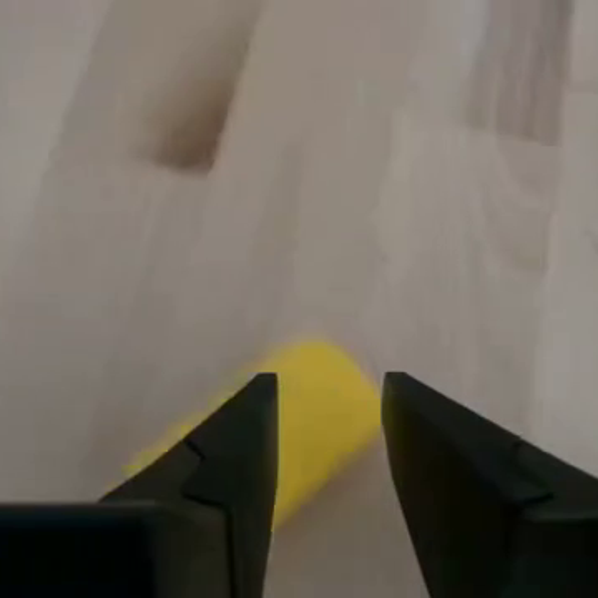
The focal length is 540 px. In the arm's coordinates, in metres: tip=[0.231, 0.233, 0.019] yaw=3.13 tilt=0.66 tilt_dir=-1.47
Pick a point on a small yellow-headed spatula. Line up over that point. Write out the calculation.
Small yellow-headed spatula: at (308, 414)
Where the gripper would land: (328, 406)
Offset right in the picture: about -0.005 m
Offset up in the picture: about -0.002 m
Picture right, in the arm's axes = (cos(yaw), sin(yaw)) = (cos(3.13), sin(3.13)) = (-1.000, 0.012)
Picture up, in the arm's axes = (-sin(yaw), cos(yaw)) = (-0.012, -1.000)
Move = offset right * picture right + offset up * picture up = -0.005 * (-1.000, 0.012) + (-0.002) * (-0.012, -1.000) = (0.005, 0.002) m
Goal = tip + move = (0.231, 0.233) + (0.005, 0.002) = (0.236, 0.235) m
Length of the move = sqrt(0.005^2 + 0.002^2) = 0.005 m
Already lined up (within 0.02 m)? 0.005 < 0.02, so yes
